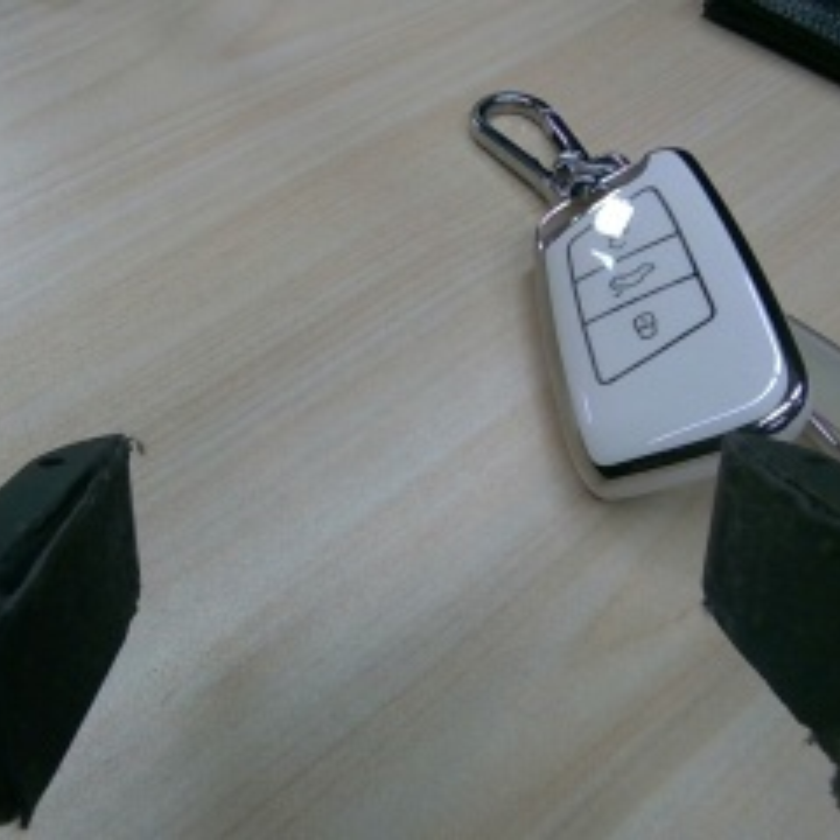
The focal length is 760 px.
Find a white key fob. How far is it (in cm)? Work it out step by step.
Pixel: (677, 358)
Edges: (544, 302), (744, 241)
Apparent size = sqrt((744 - 544)^2 + (302 - 241)^2) = 209 px
Physical size: about 3.6 cm
Depth = focal length * physical size / apparent size = 760 * 3.6 / 209 = 13.1 cm
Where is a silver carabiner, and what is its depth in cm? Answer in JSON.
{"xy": [551, 183], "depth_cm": 17.6}
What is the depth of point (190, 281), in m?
0.17
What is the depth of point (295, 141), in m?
0.19
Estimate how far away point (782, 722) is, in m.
0.12
